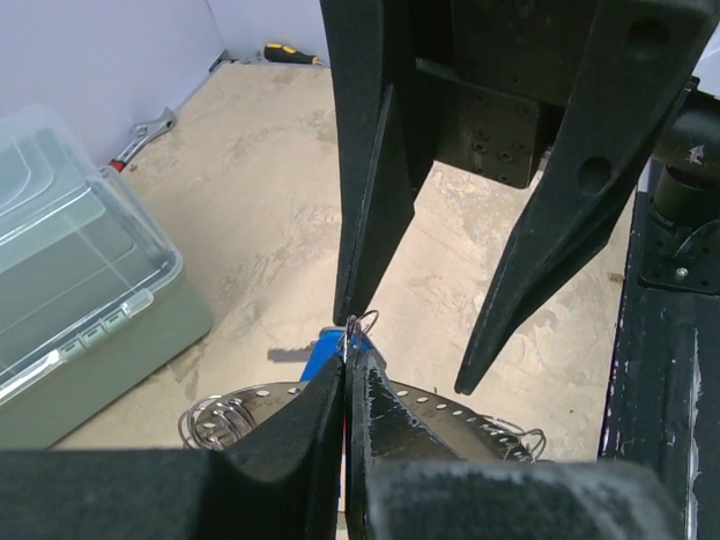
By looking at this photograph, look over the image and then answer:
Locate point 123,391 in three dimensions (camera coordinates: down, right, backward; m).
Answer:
(0.121, -0.235, -0.500)

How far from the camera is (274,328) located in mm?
524

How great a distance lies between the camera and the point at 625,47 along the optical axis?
0.098m

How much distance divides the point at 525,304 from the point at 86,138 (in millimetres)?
786

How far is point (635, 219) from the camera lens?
0.505m

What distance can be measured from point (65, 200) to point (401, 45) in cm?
33.7

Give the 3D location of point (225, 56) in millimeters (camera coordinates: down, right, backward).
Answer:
(-416, -260, -978)

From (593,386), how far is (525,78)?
1.169 ft

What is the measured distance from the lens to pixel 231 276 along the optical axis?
583 mm

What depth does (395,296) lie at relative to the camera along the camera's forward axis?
517mm

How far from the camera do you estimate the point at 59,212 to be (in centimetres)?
37.5

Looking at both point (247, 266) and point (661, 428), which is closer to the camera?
point (661, 428)

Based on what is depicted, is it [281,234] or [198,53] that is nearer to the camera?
[281,234]

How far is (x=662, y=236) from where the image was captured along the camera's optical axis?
477 millimetres

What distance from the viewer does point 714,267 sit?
0.448 meters

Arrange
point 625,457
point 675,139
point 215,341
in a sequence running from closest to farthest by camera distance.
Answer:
point 625,457 < point 675,139 < point 215,341

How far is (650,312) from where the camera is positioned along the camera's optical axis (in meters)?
0.442

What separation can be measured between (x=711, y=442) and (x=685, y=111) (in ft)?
0.861

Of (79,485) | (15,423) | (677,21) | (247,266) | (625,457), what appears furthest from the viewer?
(247,266)

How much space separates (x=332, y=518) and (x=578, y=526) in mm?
69

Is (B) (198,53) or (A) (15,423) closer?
(A) (15,423)

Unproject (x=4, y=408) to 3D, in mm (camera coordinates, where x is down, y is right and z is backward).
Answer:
(112, -286, -406)

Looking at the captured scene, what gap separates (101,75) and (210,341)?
484mm
